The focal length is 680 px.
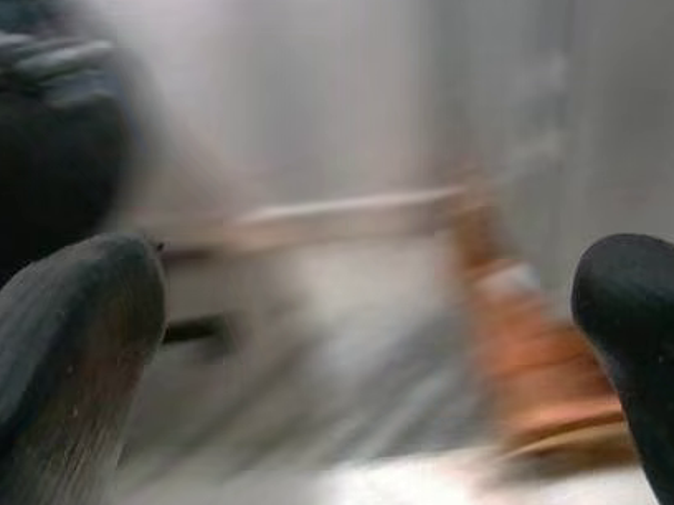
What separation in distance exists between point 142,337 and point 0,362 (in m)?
0.028

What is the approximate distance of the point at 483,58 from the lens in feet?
2.772

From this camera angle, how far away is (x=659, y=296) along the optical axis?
82 mm

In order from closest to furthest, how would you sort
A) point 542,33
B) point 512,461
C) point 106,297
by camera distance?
point 106,297 < point 542,33 < point 512,461

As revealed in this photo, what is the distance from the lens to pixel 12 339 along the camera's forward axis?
0.067m

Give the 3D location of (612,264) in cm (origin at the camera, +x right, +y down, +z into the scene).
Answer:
(3.8, 0.2, 9.4)

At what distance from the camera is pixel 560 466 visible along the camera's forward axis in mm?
891

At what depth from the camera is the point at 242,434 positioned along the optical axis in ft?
3.182

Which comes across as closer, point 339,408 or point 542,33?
point 542,33

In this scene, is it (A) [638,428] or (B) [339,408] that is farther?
(B) [339,408]

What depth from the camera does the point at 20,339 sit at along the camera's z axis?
67 millimetres

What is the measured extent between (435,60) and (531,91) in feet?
1.371

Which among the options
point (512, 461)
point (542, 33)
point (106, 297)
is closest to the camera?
point (106, 297)

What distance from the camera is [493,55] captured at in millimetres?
815

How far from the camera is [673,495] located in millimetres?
82

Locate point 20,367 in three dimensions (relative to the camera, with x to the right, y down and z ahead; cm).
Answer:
(-3.0, 1.1, 6.5)

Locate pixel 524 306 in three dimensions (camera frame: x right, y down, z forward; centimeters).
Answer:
(23.7, 6.8, 86.5)

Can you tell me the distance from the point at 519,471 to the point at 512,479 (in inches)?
0.62

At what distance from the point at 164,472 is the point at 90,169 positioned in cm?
44.7

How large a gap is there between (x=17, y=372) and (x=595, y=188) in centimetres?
72.1

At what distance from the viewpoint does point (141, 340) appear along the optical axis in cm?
9.1

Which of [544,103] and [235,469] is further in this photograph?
[235,469]

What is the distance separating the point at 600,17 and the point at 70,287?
624 millimetres
